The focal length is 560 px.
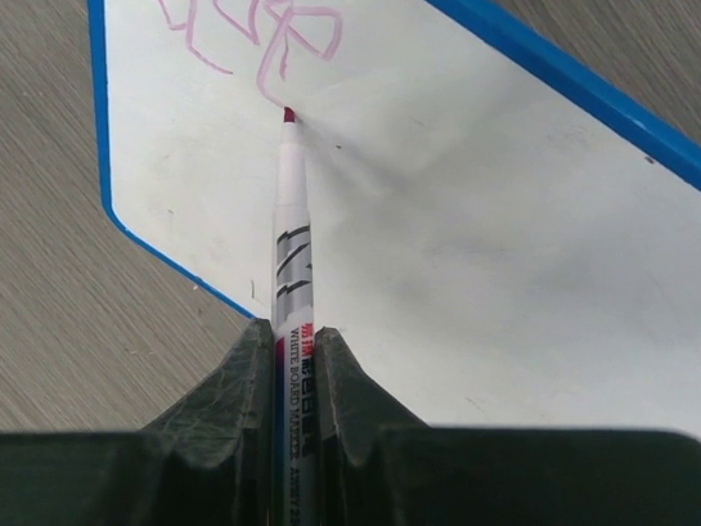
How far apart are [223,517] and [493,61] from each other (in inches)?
4.27

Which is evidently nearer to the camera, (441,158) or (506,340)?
(441,158)

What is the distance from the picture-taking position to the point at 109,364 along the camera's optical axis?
0.32m

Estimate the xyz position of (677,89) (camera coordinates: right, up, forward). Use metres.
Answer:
(0.164, 0.088, 0.293)

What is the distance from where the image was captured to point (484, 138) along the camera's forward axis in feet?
0.47

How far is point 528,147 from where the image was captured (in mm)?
139

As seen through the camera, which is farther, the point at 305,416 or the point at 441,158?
the point at 441,158

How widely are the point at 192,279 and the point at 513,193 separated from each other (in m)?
0.19

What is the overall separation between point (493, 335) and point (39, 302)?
0.854 feet

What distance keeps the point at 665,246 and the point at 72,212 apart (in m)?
0.29

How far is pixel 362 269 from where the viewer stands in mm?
215

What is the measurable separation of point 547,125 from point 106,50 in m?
0.14

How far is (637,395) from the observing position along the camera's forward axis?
19.9 centimetres

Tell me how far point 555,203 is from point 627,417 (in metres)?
0.11

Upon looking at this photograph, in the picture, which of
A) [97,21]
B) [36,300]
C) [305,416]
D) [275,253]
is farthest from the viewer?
[36,300]

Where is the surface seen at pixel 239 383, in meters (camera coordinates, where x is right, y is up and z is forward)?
(-0.020, -0.022, 0.099)

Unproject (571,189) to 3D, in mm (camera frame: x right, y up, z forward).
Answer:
(55, 18, 144)

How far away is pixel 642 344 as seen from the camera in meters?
0.18

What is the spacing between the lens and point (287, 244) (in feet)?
0.45

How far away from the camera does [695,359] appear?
17.3cm

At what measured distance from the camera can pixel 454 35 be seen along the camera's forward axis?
124 millimetres

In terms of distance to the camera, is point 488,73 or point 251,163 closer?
point 488,73

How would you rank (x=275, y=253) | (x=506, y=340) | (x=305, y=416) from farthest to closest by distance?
(x=506, y=340)
(x=275, y=253)
(x=305, y=416)
